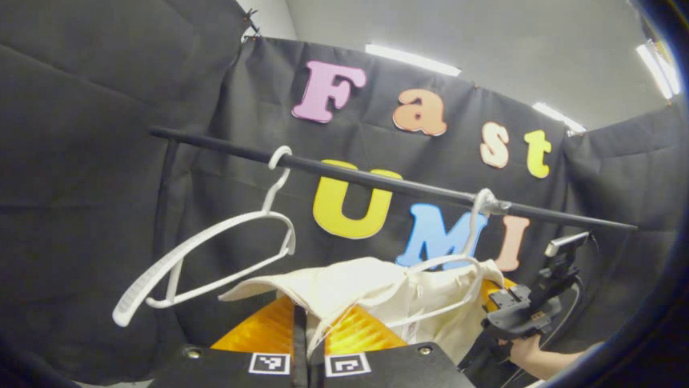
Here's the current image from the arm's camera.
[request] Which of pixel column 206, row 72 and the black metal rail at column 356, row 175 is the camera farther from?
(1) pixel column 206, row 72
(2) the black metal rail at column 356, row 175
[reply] (1) pixel column 206, row 72
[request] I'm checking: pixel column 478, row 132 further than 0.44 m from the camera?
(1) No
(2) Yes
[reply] (2) Yes
